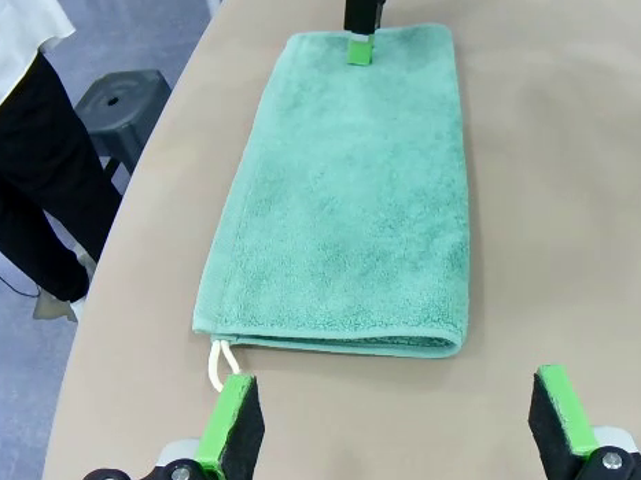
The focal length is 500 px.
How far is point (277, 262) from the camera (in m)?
0.334
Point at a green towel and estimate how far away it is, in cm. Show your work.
Pixel: (347, 198)
Edges: (229, 191), (468, 191)
Apparent size = 468 − 229 = 239 px
True size ≈ 18.2 cm
Distance from the camera = focal length × true size ÷ apparent size = 500 × 18.2 ÷ 239 = 38.1 cm
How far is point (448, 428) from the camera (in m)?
0.273
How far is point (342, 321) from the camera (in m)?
0.301
